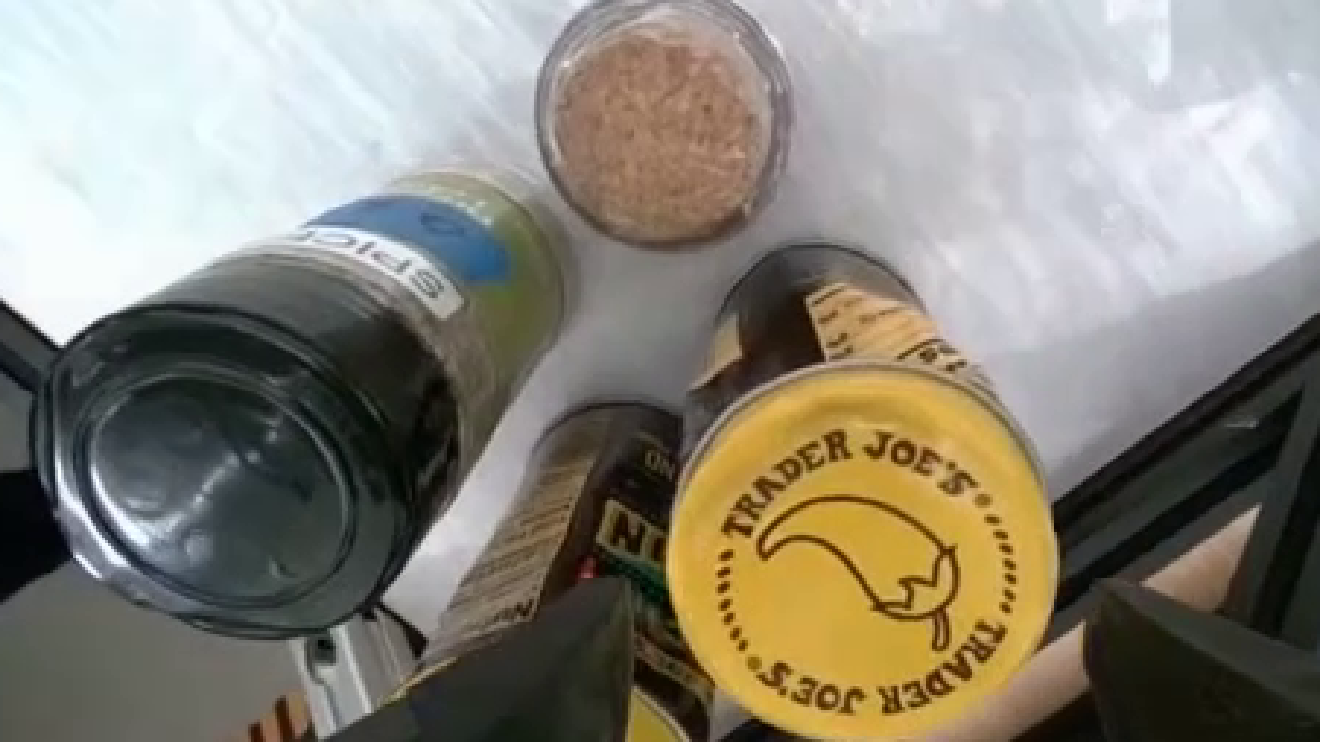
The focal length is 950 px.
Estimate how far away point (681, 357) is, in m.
0.211
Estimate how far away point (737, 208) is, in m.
0.143
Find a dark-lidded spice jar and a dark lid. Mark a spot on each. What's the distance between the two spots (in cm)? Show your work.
Dark-lidded spice jar: pixel (270, 410), depth ~ 10.5 cm
Dark lid: pixel (211, 454), depth ~ 10.6 cm
Gap across the image ~ 0.9 cm
Depth gap = 10.6 - 10.5 = 0.1 cm
Distance = sqrt(gap across the image**2 + depth gap**2) = sqrt(0.9**2 + 0.1**2) = 0.9 cm
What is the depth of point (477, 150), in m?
0.192
